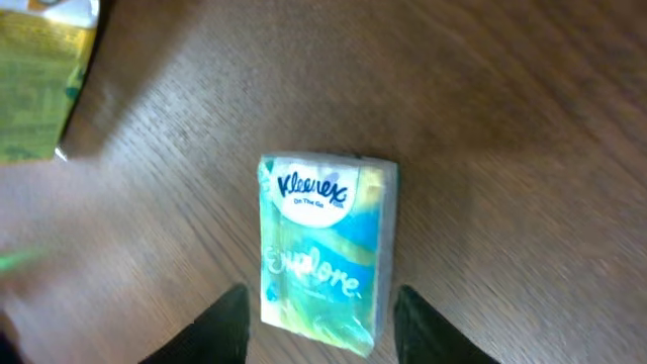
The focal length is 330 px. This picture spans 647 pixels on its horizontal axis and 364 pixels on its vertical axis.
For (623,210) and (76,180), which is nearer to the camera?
(623,210)

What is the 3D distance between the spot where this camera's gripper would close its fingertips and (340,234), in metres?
0.03

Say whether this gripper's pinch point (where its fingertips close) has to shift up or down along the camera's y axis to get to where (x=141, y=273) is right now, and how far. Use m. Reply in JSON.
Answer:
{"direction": "down", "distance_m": 0.029}

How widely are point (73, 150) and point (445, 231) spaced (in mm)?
253

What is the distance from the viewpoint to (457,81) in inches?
4.71

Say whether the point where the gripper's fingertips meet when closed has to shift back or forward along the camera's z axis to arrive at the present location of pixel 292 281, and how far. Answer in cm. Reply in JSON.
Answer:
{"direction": "forward", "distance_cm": 3.0}

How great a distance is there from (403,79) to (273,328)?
14.4 cm

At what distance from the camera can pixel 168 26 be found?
6.90 inches

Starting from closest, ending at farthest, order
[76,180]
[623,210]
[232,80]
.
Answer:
[623,210] < [232,80] < [76,180]

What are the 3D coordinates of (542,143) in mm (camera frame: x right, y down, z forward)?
(76, -13, 112)

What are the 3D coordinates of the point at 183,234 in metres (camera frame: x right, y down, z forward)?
(-0.083, 0.032, 0.198)

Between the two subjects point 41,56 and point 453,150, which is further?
point 41,56

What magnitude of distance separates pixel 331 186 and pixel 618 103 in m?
0.09

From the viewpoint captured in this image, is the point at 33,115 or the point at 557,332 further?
the point at 33,115

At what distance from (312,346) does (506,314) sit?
0.10 m

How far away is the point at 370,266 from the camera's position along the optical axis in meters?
0.11

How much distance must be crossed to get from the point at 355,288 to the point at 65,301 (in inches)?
11.43

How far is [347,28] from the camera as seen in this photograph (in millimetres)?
134

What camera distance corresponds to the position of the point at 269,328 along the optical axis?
0.18 meters

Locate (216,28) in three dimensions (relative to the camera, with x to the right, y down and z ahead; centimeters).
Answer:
(-5.1, -7.5, 16.2)

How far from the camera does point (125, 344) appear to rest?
0.25 m

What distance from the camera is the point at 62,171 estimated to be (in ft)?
0.80

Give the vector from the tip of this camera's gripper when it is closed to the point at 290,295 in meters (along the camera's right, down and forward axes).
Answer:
(-0.011, 0.010, 0.032)

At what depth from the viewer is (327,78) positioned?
0.14 metres

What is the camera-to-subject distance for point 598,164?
0.11m

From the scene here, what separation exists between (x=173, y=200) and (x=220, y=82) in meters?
0.08

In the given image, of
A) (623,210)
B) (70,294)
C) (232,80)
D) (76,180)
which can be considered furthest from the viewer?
(70,294)
